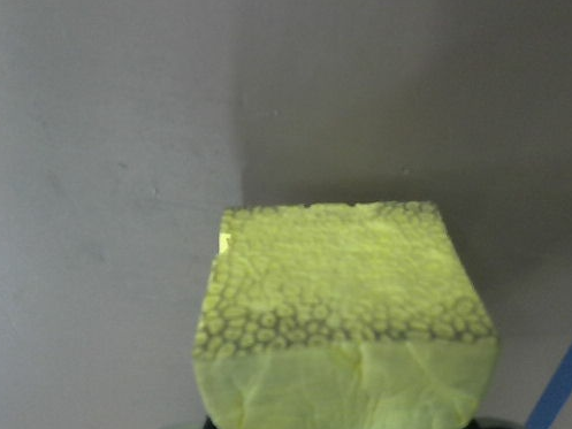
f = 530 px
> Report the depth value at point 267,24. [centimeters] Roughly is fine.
14 centimeters
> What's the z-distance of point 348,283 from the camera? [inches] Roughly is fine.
5 inches
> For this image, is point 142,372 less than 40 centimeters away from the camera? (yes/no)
yes
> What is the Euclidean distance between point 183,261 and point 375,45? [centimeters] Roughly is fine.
9 centimeters
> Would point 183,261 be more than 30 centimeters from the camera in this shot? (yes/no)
no
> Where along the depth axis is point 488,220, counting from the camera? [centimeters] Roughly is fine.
16 centimeters
